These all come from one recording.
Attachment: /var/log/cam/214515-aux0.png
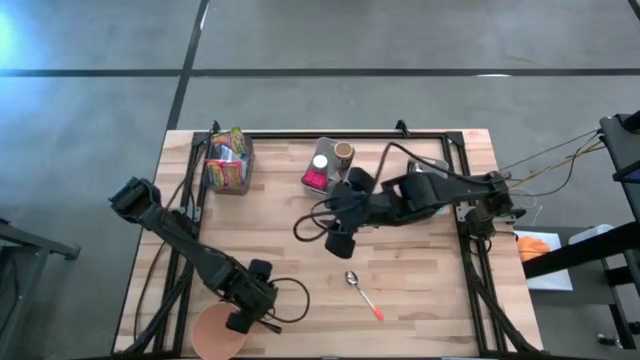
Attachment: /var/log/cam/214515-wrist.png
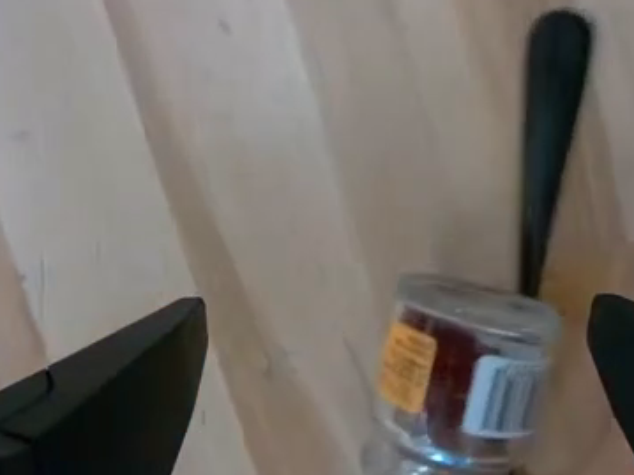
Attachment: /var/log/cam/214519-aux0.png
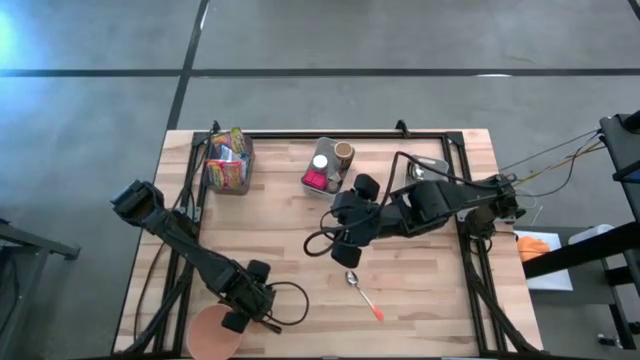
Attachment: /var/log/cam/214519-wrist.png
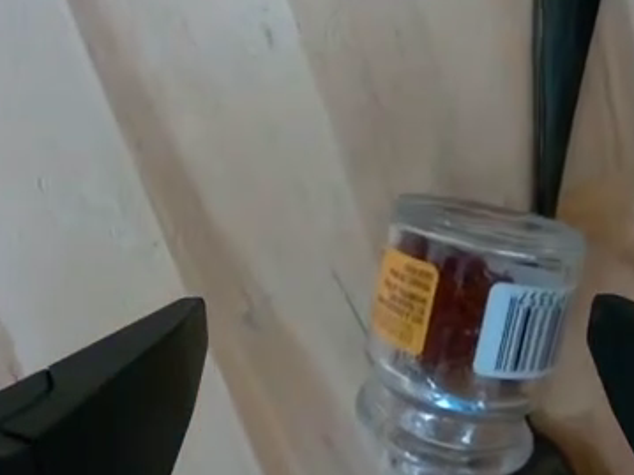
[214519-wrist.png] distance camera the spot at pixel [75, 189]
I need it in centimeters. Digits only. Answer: 13.5
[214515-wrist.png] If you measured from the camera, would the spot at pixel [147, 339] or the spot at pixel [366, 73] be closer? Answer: spot at pixel [147, 339]
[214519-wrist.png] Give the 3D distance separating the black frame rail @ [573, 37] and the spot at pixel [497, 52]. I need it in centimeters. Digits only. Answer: 1.9
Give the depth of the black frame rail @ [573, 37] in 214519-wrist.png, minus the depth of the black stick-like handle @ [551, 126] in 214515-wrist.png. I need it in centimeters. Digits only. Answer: -2.6
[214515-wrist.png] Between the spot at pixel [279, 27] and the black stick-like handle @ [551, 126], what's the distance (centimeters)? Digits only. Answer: 8.1
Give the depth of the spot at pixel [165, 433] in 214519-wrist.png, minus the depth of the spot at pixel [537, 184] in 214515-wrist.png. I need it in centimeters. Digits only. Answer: -6.9
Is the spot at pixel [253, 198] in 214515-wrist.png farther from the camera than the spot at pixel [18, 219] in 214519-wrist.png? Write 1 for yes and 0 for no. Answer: 1
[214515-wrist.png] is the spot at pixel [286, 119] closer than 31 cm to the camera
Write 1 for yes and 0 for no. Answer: 1
